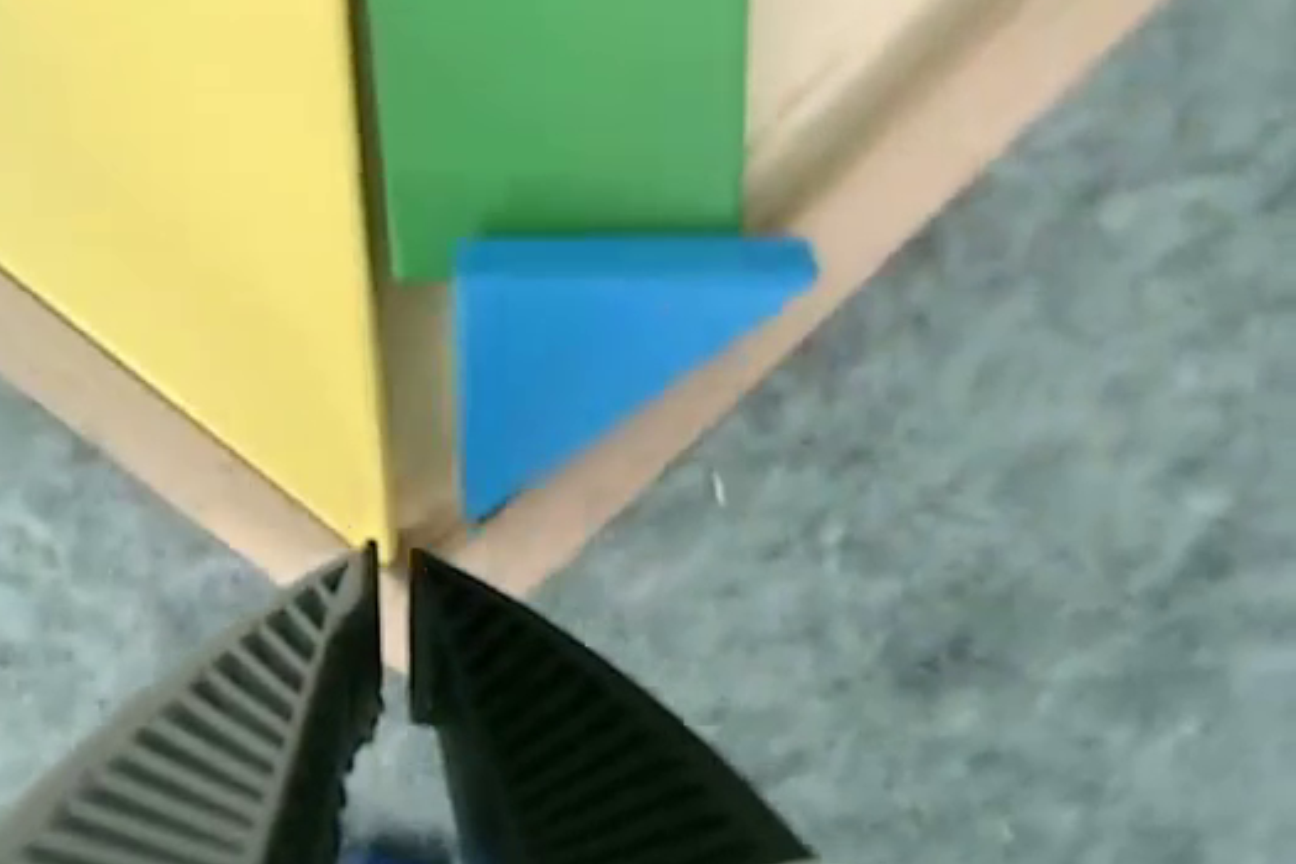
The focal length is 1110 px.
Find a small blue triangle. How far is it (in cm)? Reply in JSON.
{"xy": [581, 329], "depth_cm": 11.5}
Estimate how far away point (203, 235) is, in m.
0.117
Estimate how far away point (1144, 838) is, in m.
0.155
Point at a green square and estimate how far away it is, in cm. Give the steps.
Pixel: (559, 33)
Endpoints: (376, 93), (743, 65)
Span in the image = √((743 - 376)² + (93 - 65)²) = 368 px
Actual span ≈ 3.6 cm
Depth = focal length × actual span / span in the image = 1110 × 3.6 / 368 = 10.9 cm
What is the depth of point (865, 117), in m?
0.116
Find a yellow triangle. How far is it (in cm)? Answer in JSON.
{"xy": [114, 99], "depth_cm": 11.2}
